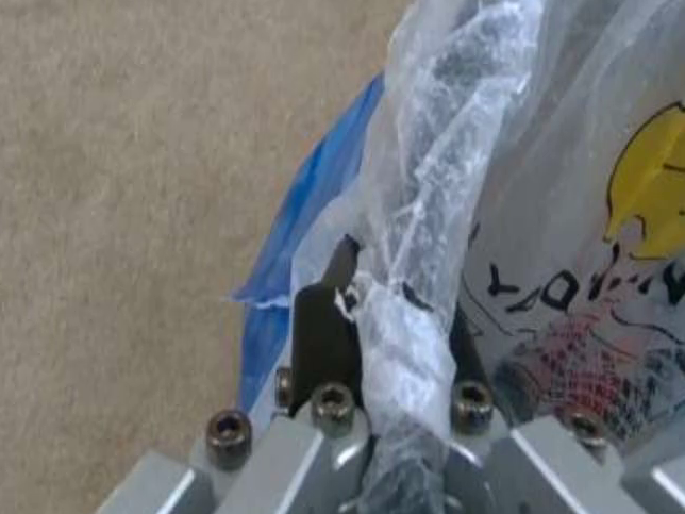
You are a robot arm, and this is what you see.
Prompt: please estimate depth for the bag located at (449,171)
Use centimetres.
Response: 10.2 cm

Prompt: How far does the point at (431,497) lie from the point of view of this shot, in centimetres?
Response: 9.3 cm

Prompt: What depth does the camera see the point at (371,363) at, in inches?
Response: 3.9 in

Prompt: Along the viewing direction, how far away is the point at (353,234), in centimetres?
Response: 13.3 cm

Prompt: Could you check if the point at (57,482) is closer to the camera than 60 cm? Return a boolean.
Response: true

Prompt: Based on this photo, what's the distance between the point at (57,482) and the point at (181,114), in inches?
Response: 8.7 in

